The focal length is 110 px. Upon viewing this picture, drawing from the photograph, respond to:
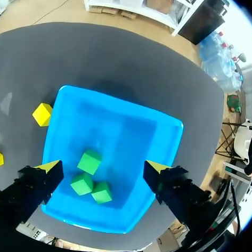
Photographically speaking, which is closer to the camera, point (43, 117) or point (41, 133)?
point (43, 117)

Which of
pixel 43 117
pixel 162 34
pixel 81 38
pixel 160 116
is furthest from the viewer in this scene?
pixel 162 34

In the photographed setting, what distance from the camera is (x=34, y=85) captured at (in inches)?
6.67

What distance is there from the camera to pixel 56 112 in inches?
4.66

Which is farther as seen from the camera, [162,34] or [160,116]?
[162,34]

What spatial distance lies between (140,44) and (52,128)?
233mm

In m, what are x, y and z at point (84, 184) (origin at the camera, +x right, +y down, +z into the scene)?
(-0.066, 0.099, 0.161)

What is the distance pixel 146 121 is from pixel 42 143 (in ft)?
0.688

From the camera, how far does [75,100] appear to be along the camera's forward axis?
0.171m

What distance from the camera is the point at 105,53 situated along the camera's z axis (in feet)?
0.614

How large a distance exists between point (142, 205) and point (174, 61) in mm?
291

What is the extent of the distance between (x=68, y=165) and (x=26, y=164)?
0.123 meters

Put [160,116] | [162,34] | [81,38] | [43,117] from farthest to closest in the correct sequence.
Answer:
1. [162,34]
2. [81,38]
3. [43,117]
4. [160,116]

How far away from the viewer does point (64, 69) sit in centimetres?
17.8

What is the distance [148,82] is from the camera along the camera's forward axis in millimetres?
203

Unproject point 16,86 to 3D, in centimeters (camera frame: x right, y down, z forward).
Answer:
(-25.6, -9.7, 16.0)

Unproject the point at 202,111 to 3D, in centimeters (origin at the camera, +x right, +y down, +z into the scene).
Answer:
(18.9, -3.2, 22.6)

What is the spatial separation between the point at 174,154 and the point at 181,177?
7.7cm

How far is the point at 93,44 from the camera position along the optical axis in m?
0.182

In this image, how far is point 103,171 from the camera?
0.197m

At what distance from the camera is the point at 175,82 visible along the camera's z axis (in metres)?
0.211

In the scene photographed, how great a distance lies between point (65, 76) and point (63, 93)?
0.095 meters

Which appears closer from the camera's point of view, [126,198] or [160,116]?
[160,116]
